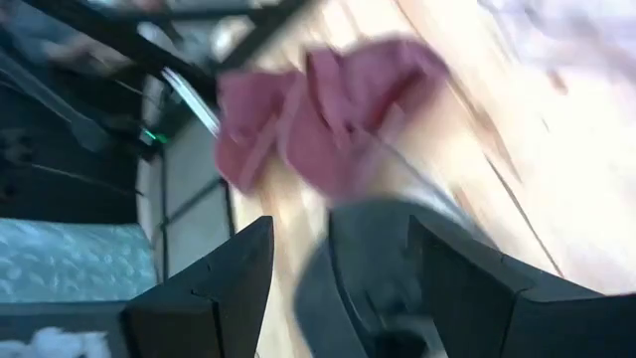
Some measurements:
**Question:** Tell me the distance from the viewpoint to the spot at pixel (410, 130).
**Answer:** 37.3 centimeters

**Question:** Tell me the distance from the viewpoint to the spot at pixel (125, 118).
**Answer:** 71.4 centimeters

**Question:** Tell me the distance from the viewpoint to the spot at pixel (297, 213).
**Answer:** 44.9 centimeters

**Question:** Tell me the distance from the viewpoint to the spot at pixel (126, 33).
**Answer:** 52.6 centimeters

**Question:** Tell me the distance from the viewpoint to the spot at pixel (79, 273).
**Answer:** 181.6 centimeters

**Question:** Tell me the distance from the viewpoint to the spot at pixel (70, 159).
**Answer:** 246.0 centimeters

